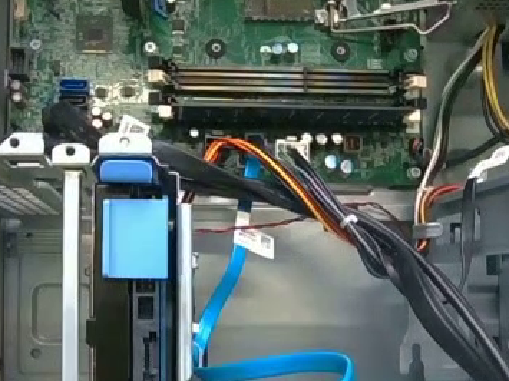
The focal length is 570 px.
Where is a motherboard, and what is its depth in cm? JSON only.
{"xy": [175, 19], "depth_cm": 33.3}
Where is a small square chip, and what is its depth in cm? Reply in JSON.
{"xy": [92, 29], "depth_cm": 32.9}
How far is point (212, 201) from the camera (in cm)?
33.9
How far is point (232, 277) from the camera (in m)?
0.277
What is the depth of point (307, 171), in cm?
28.8
